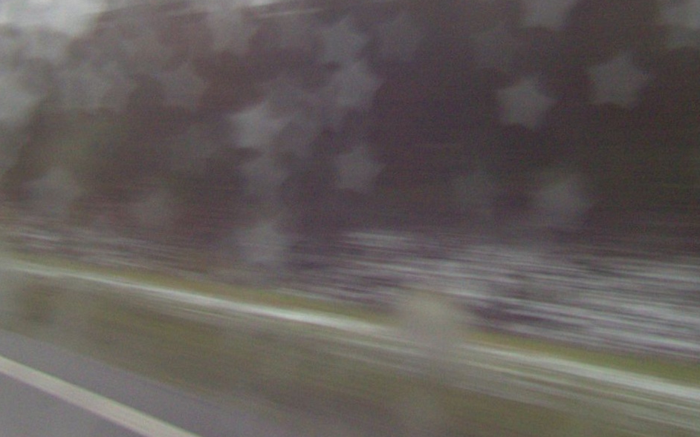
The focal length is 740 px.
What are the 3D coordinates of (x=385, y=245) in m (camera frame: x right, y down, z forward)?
(0.50, 0.37, 10.80)

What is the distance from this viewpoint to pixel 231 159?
1293 cm

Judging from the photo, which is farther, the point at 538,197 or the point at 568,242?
the point at 538,197

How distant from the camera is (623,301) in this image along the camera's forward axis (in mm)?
8250

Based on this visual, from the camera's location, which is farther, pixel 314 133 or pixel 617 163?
pixel 314 133

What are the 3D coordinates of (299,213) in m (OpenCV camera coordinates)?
(-0.85, -0.09, 12.24)

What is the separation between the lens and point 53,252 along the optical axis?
14119mm

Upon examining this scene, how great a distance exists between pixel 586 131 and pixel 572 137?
480 mm

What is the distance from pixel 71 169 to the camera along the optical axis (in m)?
15.7

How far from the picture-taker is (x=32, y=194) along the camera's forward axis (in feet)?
55.7

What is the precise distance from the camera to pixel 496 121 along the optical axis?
10743 millimetres

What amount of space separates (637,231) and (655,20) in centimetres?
257

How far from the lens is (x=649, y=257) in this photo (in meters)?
8.71

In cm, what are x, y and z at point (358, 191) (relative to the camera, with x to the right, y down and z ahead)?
(13, -46, 1251)

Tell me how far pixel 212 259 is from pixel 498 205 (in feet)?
15.1

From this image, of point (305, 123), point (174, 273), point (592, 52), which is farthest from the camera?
point (305, 123)

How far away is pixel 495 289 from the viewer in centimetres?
919

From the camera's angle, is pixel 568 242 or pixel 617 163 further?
pixel 617 163

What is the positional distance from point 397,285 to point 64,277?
20.3 ft

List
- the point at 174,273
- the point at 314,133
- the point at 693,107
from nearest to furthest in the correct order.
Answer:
the point at 693,107 → the point at 174,273 → the point at 314,133

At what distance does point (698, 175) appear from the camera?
29.6 ft

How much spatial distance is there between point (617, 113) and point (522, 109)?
1289mm

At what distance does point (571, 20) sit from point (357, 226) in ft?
14.1
